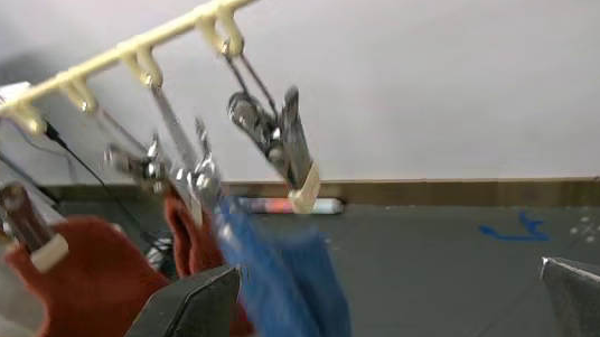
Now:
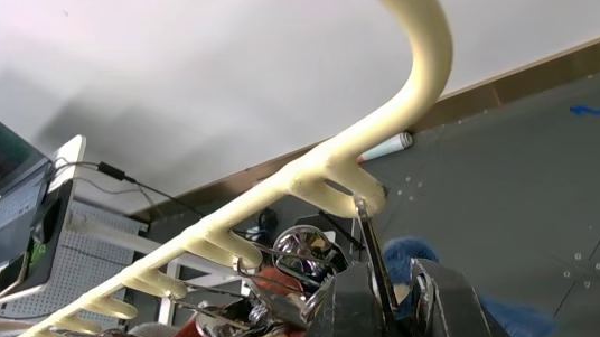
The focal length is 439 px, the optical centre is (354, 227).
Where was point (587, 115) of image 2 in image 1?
[490, 237]
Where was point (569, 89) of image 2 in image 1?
[483, 211]
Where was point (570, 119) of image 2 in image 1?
[477, 235]
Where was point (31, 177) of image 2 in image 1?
out of view
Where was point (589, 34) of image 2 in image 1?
[509, 172]
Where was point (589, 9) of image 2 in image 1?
[513, 153]
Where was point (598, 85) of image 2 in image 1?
[505, 216]
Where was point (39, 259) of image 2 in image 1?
out of view
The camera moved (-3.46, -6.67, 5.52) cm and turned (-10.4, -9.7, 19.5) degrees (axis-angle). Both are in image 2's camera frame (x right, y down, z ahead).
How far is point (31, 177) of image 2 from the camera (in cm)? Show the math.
Same point in image 1: out of view, so can't triangulate
Depth by eye ≈ 112.7 cm
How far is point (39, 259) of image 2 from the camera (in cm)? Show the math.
Same point in image 1: out of view, so can't triangulate
Depth by eye ≈ 94.4 cm
